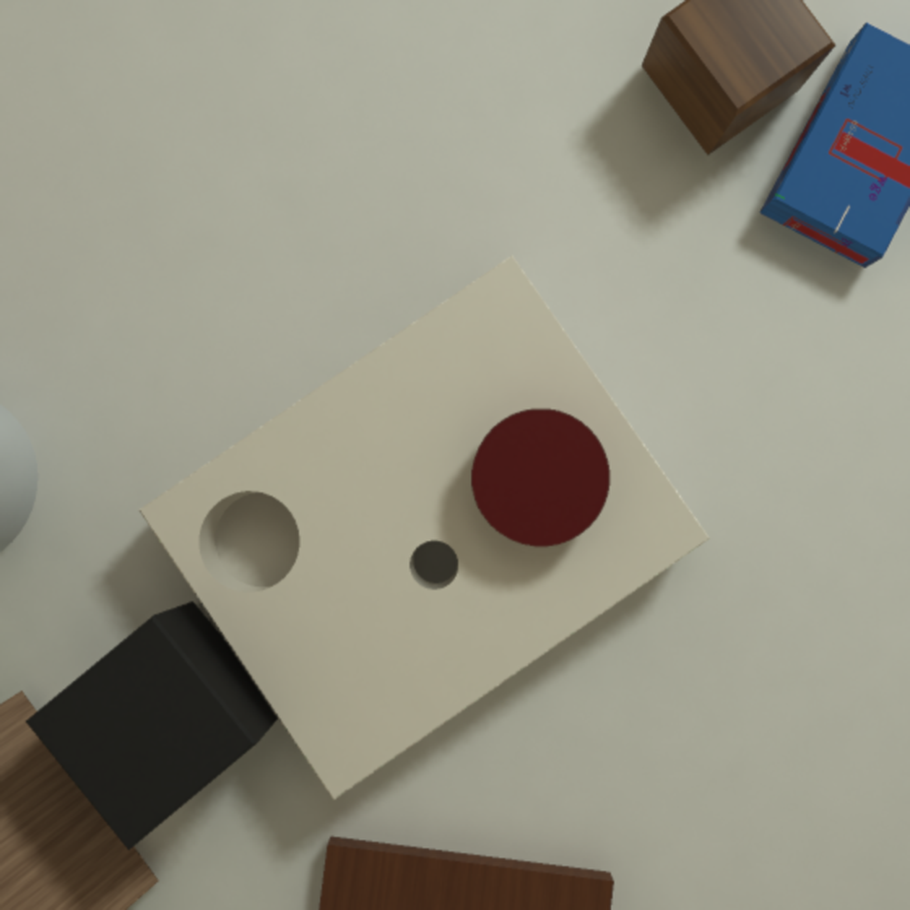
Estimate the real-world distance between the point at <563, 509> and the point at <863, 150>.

6.4 inches

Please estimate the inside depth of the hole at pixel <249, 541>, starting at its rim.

0.9 inches

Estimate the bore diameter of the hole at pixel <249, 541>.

1.3 inches

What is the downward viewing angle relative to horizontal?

87 deg

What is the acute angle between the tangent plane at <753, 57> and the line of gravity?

90 deg

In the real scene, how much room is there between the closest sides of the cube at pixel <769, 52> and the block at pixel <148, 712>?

9.3 inches

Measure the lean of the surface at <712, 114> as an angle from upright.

0 deg

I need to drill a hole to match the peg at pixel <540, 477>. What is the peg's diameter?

1.7 inches

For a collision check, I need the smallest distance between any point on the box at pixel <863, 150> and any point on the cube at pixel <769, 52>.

0.3 inches

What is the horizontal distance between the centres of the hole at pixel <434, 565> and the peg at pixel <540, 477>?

1.7 inches

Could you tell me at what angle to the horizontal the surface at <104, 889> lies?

42 deg

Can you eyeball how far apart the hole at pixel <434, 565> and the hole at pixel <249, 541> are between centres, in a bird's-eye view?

2.3 inches

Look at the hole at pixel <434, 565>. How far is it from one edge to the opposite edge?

0.6 inches

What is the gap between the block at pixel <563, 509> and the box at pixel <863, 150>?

3.3 inches

